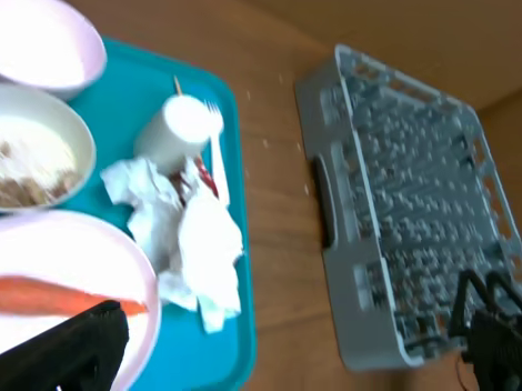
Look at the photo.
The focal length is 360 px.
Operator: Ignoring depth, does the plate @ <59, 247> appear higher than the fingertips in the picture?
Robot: Yes.
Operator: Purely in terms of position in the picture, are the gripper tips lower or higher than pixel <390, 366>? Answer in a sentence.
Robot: In the picture, the gripper tips appear higher than pixel <390, 366>.
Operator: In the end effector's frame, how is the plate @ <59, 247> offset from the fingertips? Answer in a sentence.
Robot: Shift 22.0 cm to the left, 11.8 cm down and 20.2 cm forward.
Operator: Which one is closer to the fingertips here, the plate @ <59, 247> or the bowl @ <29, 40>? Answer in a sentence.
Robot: Checking the plate @ <59, 247> against the bowl @ <29, 40>, the one nearer my gripper is the plate.
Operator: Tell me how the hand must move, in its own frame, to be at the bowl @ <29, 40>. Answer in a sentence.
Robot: You'd move 28.8 cm to the left, 5.0 cm up and 34.1 cm forward.
